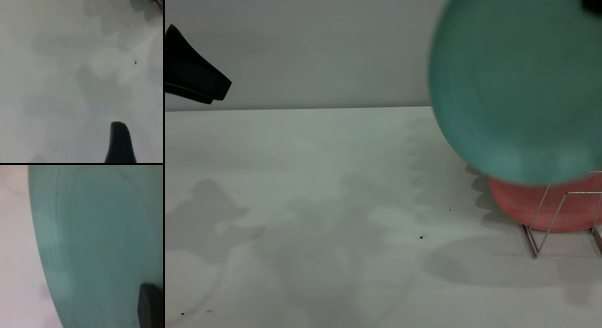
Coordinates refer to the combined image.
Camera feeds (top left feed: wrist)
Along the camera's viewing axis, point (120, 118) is 0.353 metres out.
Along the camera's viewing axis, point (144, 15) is 0.444 metres out.
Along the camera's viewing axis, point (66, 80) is 0.332 metres out.
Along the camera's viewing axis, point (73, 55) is 0.350 metres out.
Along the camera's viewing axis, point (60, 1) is 0.368 metres out.
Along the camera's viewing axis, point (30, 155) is 0.282 metres out.
